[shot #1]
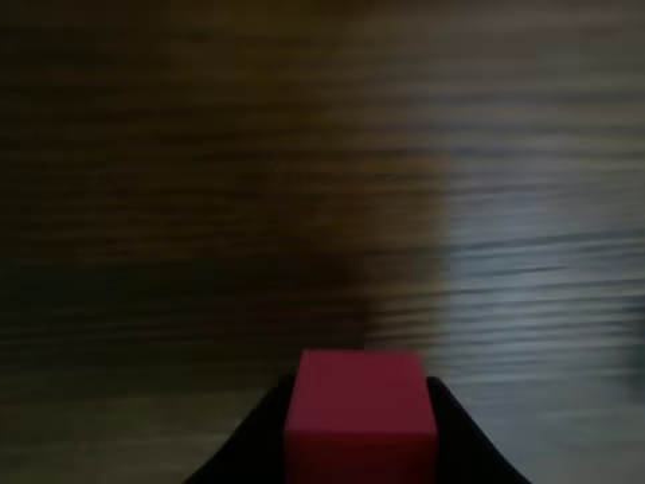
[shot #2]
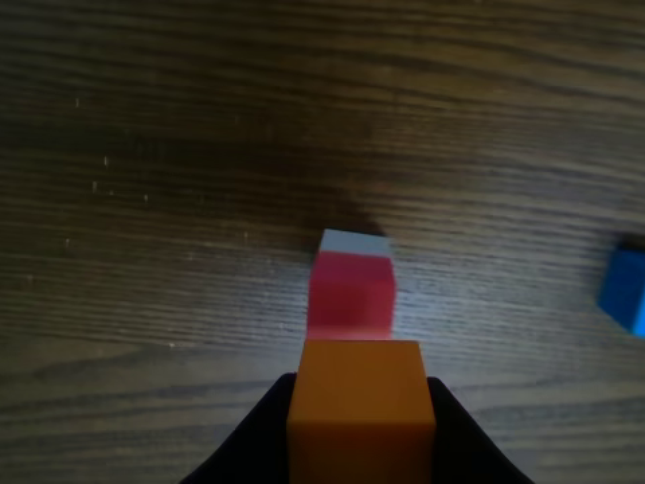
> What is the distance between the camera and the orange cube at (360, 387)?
87 mm
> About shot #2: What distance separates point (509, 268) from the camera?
173 mm
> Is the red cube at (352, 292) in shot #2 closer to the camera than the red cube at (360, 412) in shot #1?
no
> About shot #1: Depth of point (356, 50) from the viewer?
102 mm
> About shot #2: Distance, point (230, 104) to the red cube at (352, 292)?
88 mm
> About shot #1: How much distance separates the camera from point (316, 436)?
72 mm
